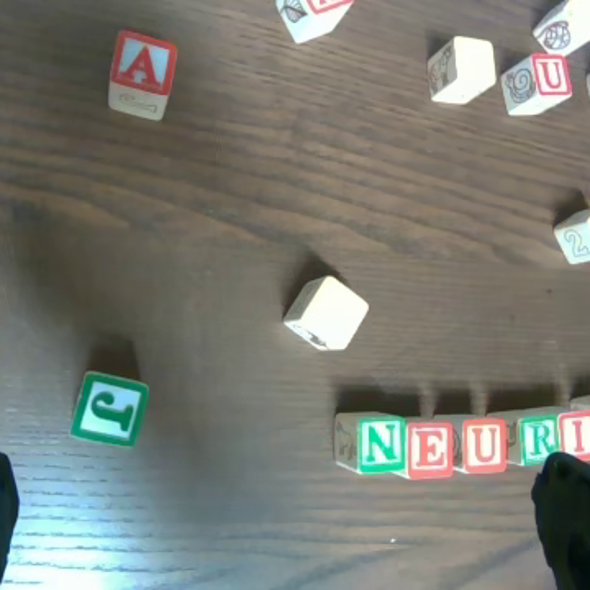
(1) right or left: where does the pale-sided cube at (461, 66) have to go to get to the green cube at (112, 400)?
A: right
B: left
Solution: B
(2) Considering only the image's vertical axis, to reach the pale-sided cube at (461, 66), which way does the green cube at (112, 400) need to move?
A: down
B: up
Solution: B
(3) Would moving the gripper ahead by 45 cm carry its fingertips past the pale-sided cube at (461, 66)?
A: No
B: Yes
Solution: B
